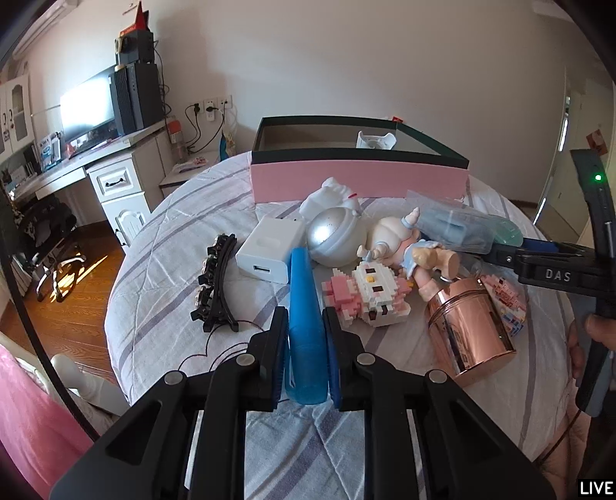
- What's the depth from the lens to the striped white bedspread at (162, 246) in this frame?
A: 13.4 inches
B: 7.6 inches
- B
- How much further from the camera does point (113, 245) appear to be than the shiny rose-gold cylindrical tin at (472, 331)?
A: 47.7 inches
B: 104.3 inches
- A
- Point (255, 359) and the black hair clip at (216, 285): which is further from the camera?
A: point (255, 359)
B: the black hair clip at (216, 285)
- B
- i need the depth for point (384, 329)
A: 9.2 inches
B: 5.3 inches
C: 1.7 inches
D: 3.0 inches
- B
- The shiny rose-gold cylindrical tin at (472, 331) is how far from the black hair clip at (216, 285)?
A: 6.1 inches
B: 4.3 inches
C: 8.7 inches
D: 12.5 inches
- A
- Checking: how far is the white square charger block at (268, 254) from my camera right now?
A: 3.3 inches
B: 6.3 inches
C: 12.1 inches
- B
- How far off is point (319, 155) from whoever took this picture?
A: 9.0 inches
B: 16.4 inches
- A
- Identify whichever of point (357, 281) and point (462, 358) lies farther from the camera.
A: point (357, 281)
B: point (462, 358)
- A
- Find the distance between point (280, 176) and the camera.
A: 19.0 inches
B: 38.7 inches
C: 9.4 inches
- C
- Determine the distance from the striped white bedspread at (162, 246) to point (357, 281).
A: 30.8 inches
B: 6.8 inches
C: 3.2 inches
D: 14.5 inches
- B
